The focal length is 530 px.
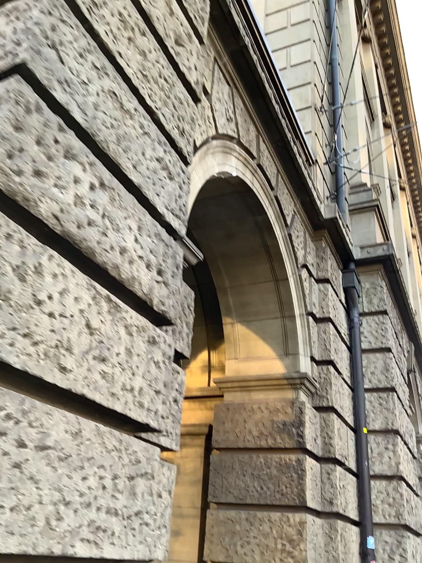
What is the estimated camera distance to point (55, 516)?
5.53 ft

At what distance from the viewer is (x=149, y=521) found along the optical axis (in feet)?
7.07

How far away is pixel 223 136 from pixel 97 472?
302 cm

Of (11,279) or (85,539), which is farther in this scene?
(85,539)

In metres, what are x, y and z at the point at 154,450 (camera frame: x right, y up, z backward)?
(-0.26, -0.76, -2.38)

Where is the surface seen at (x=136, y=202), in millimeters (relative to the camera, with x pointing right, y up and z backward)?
(-343, 364, -2429)

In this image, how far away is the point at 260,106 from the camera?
4.90 meters

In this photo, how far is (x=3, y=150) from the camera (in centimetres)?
171

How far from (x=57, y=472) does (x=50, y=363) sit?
354mm

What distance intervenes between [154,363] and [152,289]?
0.34 meters

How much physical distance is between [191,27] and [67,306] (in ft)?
7.78

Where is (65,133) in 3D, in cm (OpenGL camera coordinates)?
(-56, 57, -201)

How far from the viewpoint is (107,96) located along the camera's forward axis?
231 cm

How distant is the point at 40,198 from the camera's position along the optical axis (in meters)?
1.80

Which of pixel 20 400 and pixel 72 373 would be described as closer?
pixel 20 400

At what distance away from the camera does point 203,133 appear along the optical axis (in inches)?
146

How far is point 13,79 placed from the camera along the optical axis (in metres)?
1.83

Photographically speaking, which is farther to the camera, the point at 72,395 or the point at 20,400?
the point at 72,395

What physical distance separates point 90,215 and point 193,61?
5.98 feet

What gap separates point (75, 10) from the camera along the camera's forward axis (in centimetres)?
220

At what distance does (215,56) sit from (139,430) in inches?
124
